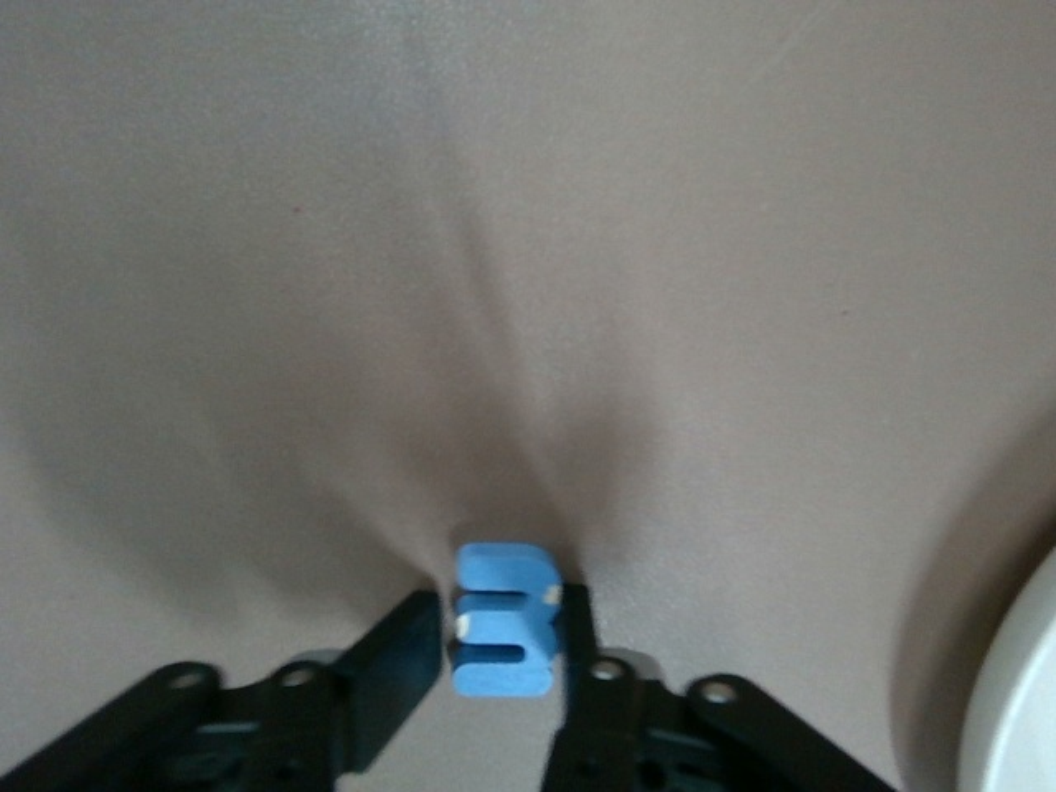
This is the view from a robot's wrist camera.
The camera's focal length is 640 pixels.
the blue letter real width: 2.3 cm
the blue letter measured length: 3.7 cm
